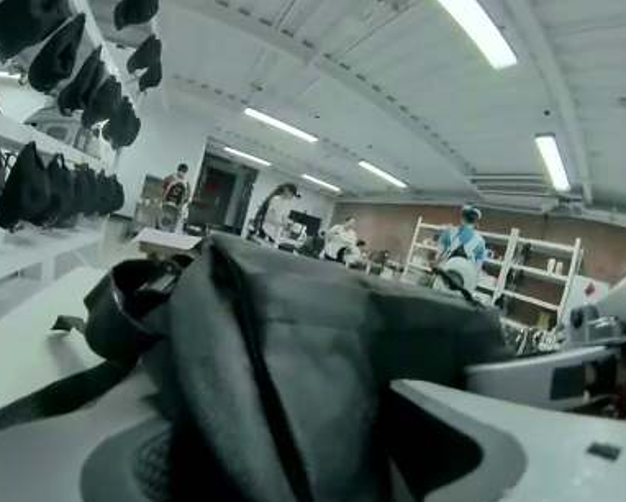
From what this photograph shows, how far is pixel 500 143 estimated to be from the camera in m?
2.667

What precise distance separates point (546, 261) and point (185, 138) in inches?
255.70

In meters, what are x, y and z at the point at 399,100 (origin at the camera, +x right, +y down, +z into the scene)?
(1.050, -1.865, 2.707)

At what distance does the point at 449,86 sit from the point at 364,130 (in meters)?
1.671

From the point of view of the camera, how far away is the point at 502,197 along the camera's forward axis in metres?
3.517

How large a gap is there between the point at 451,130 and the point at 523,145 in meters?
0.965

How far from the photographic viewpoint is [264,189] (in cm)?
525.4

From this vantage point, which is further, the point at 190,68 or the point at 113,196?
the point at 190,68

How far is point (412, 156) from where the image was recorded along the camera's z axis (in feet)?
13.095

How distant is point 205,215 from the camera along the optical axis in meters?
5.027

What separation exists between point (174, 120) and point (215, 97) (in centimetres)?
109.0

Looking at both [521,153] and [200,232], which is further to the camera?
[200,232]

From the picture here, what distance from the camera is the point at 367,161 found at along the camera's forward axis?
4.354 m

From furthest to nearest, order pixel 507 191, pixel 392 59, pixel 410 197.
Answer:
pixel 410 197 > pixel 507 191 > pixel 392 59

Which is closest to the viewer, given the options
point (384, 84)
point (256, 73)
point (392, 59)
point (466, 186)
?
point (392, 59)

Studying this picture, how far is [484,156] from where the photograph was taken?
123.75 inches

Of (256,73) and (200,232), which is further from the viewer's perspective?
(200,232)

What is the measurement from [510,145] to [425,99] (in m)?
1.330

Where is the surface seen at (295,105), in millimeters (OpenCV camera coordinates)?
(-272, -2264, 3550)

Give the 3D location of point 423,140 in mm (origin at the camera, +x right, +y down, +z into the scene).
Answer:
(1527, -1553, 3111)

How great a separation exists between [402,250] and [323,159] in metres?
2.381

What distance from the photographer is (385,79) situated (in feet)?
7.840

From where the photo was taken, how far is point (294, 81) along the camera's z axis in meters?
2.893
